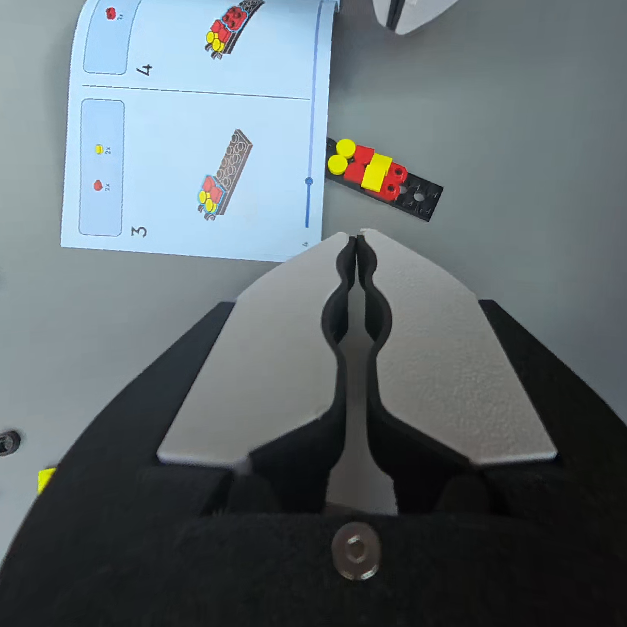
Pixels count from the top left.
Operator: For this image, determine the depth of the partial build located at 380,176.
1: 102 millimeters 2: 163 millimeters
Robot: 2
Operator: Is the open instruction booklet located at 198,117 less than 70 millimeters from the camera?
1: Yes 2: No
Robot: 2
Operator: Tell me the distance from the camera to the point at 62,340.
1: 89 millimeters 2: 175 millimeters
Robot: 2
Operator: i need the depth for the point at 12,467
1: 106 millimeters 2: 170 millimeters
Robot: 2
Operator: what depth is the point at 585,191 at
1: 164 millimeters 2: 79 millimeters
Robot: 1
